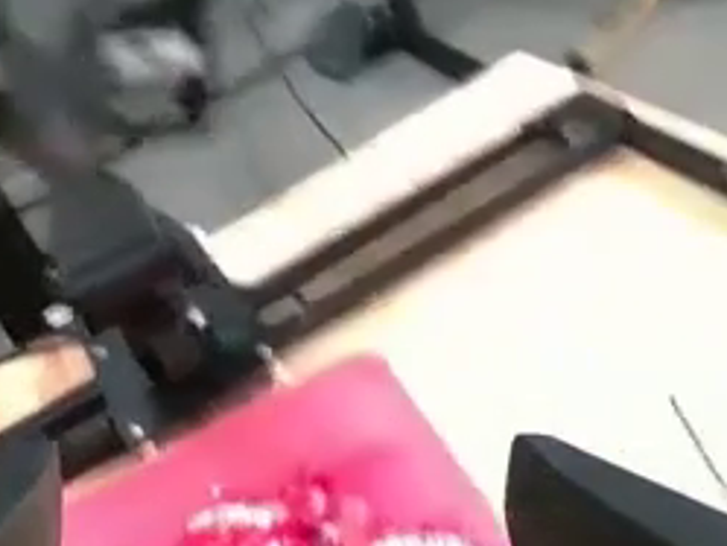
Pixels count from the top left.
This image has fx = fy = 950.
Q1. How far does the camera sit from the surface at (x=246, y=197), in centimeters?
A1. 253.9

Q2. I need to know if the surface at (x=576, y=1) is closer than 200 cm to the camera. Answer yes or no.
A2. no

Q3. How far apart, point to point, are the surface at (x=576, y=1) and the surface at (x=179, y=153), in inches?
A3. 47.5

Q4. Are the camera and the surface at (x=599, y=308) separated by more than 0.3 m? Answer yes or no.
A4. yes

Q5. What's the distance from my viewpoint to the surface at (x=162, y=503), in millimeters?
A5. 550

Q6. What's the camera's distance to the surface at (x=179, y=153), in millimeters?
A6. 2859

